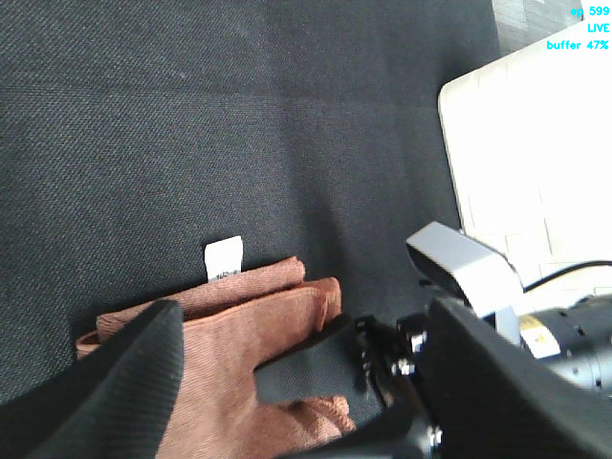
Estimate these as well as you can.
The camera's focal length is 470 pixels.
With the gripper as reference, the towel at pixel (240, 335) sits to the left.
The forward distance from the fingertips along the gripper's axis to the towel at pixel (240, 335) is 151 millimetres.
